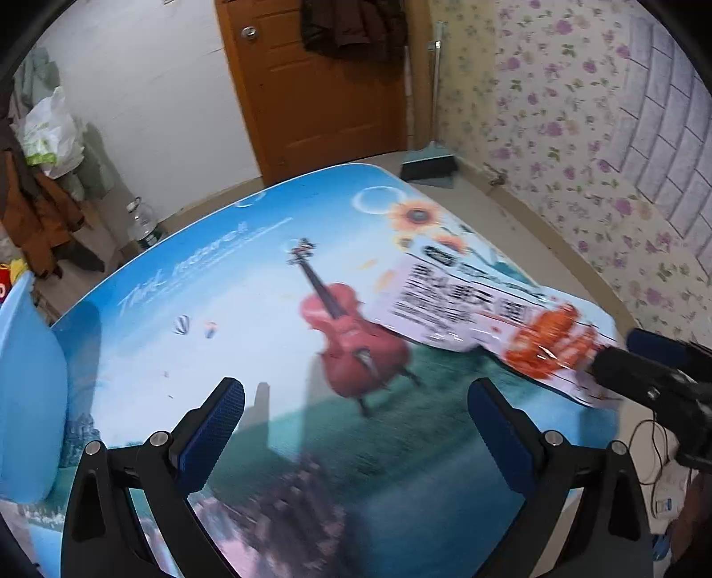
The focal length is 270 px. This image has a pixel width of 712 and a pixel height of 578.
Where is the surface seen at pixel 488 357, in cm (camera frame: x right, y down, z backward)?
(7.2, 3.1, -13.3)

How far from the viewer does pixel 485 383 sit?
0.328 ft

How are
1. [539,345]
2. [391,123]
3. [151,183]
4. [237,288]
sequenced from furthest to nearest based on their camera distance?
[391,123]
[151,183]
[237,288]
[539,345]

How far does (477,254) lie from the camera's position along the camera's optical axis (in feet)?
0.60

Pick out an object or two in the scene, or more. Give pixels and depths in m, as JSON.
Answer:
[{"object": "picture-printed blue table", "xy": [223, 311], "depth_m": 0.175}]

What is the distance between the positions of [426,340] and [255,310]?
11.0 cm

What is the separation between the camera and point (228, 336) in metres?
0.16

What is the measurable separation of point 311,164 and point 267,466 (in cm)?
158.9

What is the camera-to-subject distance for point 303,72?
3.262 ft

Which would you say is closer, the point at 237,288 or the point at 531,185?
the point at 237,288

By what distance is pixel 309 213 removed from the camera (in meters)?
0.24

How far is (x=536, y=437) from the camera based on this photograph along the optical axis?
0.07m

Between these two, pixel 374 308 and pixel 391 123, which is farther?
pixel 391 123

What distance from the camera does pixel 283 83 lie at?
100.5cm

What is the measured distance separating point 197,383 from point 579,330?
23.1 cm

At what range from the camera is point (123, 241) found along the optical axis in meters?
1.19

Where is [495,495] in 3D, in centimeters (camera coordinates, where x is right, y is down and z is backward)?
(6.3, 8.8, -8.8)

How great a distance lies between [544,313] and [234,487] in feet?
0.64
